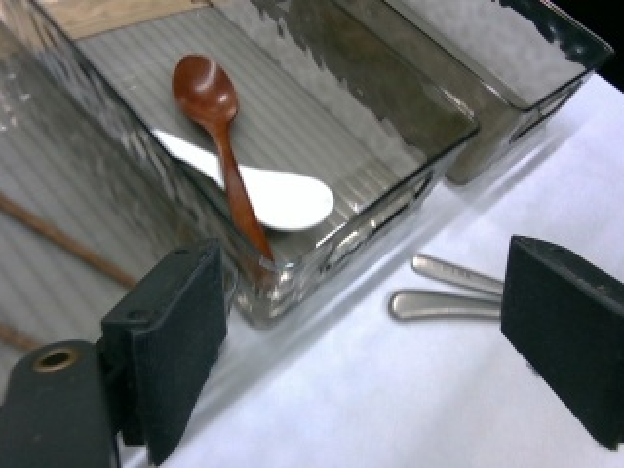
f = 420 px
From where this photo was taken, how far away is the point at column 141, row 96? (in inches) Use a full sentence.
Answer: The depth of the point at column 141, row 96 is 11.4 inches.
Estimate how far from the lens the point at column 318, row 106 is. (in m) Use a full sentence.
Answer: The point at column 318, row 106 is at a depth of 0.320 meters.
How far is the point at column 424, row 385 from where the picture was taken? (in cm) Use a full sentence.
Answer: The distance between the lens and the point at column 424, row 385 is 22.8 centimeters.
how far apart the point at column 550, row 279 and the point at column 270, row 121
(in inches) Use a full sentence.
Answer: The estimated distance from the point at column 270, row 121 to the point at column 550, row 279 is 9.8 inches.
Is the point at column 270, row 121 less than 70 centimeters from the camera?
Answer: Yes.
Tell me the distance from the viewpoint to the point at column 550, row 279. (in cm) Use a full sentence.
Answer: From the lens, the point at column 550, row 279 is about 8.1 centimeters away.
